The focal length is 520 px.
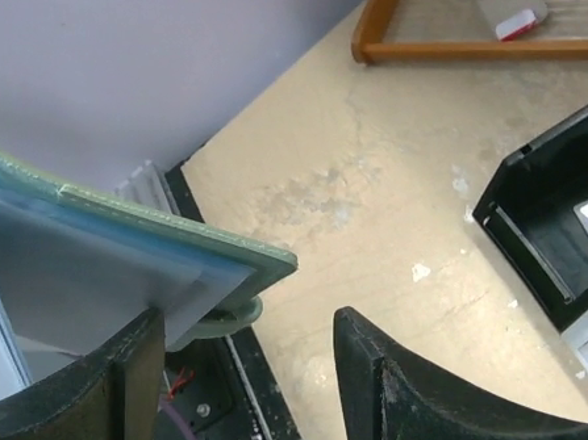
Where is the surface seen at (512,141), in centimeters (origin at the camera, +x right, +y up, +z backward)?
(19.8, 7.1, -49.4)

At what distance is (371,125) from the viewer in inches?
22.90

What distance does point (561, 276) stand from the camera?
425mm

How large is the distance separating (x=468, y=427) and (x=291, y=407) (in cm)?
46.2

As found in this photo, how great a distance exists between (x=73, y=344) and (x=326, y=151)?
453 mm

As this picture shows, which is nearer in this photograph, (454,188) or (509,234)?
(509,234)

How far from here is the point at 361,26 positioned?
0.595m

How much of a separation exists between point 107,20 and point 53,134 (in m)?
0.168

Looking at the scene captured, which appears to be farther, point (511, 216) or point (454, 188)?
point (454, 188)

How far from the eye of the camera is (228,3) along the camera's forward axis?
24.74 inches

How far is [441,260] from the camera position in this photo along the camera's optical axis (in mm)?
481

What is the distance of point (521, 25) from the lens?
1.686ft

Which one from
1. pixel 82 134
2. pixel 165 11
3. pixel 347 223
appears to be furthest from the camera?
pixel 82 134

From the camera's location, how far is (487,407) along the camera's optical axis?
77 millimetres

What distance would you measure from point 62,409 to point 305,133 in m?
0.572

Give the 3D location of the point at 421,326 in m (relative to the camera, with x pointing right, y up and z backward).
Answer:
(0.113, -0.096, -0.466)

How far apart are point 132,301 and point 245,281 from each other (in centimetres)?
3.8

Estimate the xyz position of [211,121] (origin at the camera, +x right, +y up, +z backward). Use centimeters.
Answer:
(-11.9, 13.9, -73.9)

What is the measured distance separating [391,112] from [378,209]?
0.374 ft

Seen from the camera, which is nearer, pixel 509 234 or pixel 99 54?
pixel 509 234

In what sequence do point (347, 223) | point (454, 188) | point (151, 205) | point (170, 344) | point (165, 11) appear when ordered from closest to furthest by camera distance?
1. point (170, 344)
2. point (454, 188)
3. point (347, 223)
4. point (165, 11)
5. point (151, 205)

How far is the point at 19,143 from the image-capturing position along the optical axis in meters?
0.644

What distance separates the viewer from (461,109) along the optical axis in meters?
0.533
